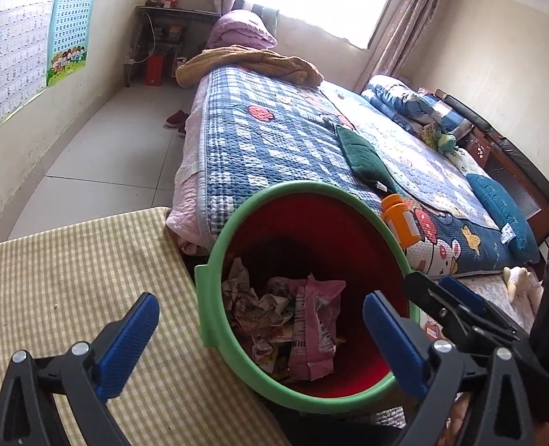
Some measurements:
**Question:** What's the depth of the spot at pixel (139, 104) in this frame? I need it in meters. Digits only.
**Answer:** 1.492

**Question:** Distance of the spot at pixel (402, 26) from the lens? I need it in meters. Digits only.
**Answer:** 1.855

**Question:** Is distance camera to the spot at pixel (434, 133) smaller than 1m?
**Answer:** no

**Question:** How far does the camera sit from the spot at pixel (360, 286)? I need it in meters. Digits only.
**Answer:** 0.355

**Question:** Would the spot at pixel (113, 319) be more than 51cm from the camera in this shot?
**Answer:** no

